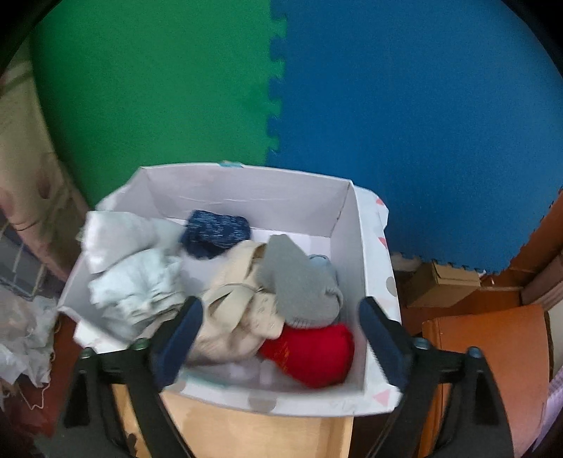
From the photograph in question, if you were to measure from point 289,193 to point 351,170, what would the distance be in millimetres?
200

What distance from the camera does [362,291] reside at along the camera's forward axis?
0.165 m

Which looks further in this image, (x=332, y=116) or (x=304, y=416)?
(x=332, y=116)

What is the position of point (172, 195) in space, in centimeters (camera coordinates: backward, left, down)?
(-29.1, 16.1, -6.6)

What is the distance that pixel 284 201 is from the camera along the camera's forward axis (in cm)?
27.8

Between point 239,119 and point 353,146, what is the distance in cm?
21.5

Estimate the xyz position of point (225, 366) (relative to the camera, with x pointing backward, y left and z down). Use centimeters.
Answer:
(-20.5, 6.0, 14.2)

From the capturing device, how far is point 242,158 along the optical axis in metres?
0.413

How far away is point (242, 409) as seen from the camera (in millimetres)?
175

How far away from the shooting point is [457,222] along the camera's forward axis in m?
0.424

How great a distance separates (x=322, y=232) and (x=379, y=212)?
0.553ft

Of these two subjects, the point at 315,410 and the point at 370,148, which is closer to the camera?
the point at 315,410

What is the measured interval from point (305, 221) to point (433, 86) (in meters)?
0.331

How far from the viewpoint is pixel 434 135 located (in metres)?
0.291

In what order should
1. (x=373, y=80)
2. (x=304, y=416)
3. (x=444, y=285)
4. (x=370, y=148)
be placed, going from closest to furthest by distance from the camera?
(x=304, y=416) < (x=373, y=80) < (x=370, y=148) < (x=444, y=285)

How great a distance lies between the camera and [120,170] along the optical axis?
1.445 feet

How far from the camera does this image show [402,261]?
644 millimetres
